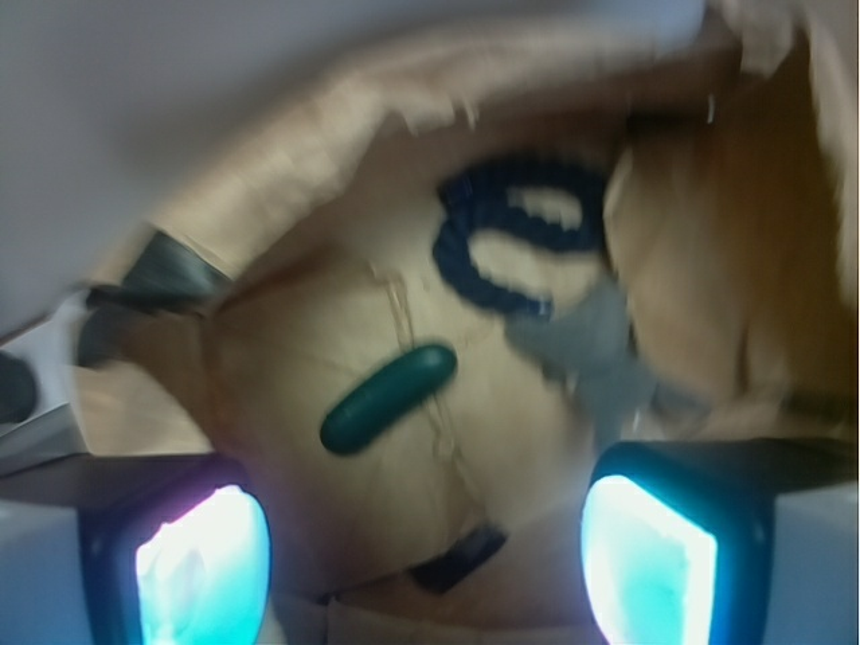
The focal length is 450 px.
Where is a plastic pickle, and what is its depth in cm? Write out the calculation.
Pixel: (387, 397)
Edge pixels: (323, 446), (450, 348)
Size in the image = sqrt((450 - 323)**2 + (446 - 348)**2) = 160 px
Actual size ~ 7.2 cm
Depth = focal length * actual size / size in the image = 450 * 7.2 / 160 = 20.2 cm
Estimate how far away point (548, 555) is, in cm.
21.3
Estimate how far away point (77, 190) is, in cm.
21.8
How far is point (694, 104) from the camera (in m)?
0.151
